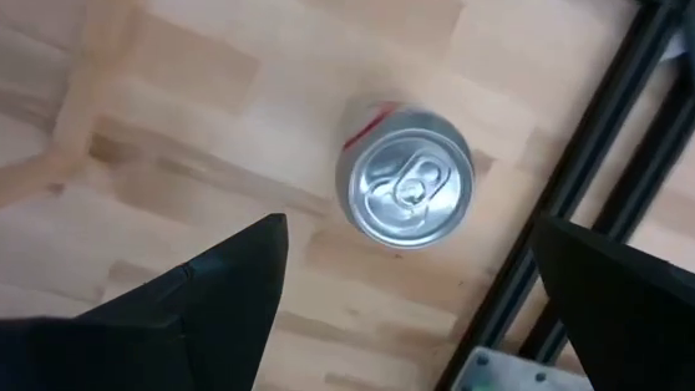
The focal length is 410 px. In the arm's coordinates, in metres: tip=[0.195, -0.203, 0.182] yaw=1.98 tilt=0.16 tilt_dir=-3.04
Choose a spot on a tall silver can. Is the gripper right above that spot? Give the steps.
Tall silver can: at (405, 163)
Spot straight below the gripper: (398, 175)
Offset right in the image ≈ 0.002 m
Offset up in the image ≈ 0.005 m
Image right, in the arm's axes = (cos(yaw), sin(yaw)) = (cos(1.98), sin(1.98)) = (-0.398, 0.917)
Image up, in the arm's axes = (-sin(yaw), cos(yaw)) = (-0.917, -0.398)
Move = offset right × image right + offset up × image up = 0.002 × (-0.398, 0.917) + 0.005 × (-0.917, -0.398) = (-0.005, 0.000) m
Goal = tip + move = (0.195, -0.203) + (-0.005, 0.000) = (0.190, -0.203) m
Length of the move = √((-0.005)² + 0.000²) = 0.005 m
Lined up (within 0.02 m)? 0.005 < 0.02, so yes
